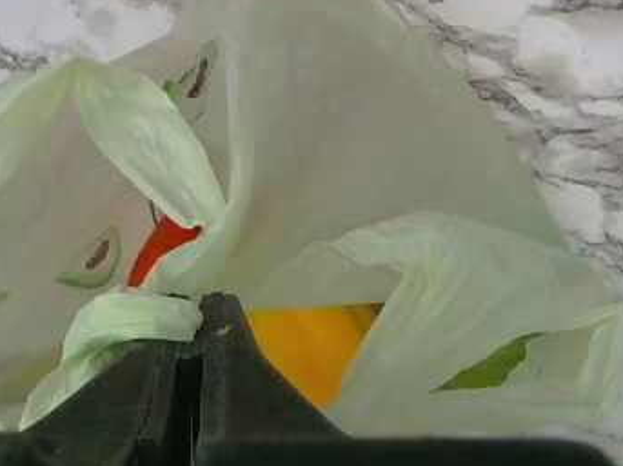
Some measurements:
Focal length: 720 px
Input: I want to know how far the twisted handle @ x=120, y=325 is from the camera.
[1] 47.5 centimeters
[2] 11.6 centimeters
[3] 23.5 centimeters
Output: 2
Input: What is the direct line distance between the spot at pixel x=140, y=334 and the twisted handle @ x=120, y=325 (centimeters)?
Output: 0.5 centimeters.
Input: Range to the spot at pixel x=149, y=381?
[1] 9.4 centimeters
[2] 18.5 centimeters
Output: 1
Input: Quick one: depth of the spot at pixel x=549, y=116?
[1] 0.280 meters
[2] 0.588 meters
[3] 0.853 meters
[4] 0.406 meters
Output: 4
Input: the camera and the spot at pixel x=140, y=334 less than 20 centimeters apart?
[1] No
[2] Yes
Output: 2
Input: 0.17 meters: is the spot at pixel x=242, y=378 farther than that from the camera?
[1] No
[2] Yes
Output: 1
